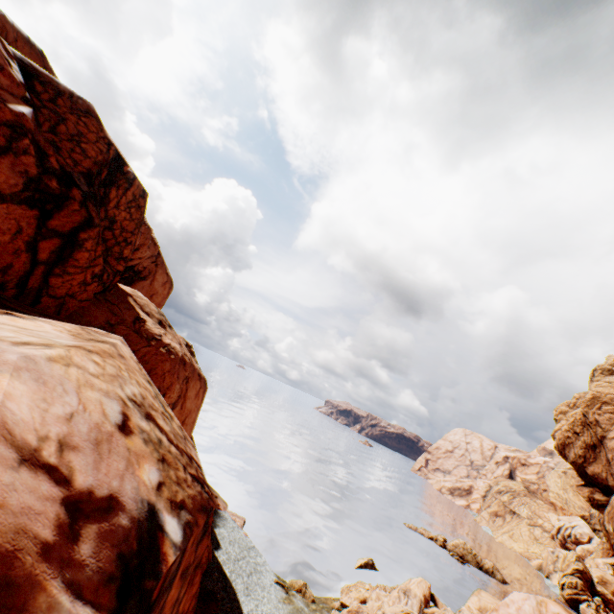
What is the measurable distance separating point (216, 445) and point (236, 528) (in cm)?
2627

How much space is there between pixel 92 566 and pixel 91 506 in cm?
64

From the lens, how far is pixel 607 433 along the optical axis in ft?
131

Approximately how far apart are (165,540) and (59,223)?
36.2ft

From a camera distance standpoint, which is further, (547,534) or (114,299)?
(547,534)

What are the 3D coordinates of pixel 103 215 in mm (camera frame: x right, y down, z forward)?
(-9219, -4143, 13883)

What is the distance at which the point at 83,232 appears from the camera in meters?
11.4

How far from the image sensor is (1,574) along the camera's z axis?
228 centimetres

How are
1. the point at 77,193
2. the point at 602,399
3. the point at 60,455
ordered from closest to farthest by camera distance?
the point at 60,455 → the point at 77,193 → the point at 602,399

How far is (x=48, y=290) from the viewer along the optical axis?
37.6ft

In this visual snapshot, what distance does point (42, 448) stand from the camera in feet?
11.2

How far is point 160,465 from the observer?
5.12 meters

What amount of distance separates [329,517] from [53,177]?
53.2 metres

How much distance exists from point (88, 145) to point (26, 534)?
13.5 meters

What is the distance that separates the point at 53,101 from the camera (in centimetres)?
1077

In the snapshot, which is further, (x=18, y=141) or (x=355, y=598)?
(x=355, y=598)

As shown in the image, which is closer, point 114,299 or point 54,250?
point 54,250

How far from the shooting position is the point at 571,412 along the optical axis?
47969 millimetres

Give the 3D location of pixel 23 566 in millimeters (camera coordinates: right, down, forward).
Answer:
(-2217, 2029, 2400)

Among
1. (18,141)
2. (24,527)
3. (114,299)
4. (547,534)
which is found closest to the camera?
(24,527)

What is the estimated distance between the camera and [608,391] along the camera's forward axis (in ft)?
151

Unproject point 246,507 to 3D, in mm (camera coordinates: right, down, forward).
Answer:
(-7689, 25248, 38750)

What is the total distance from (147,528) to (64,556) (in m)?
1.28
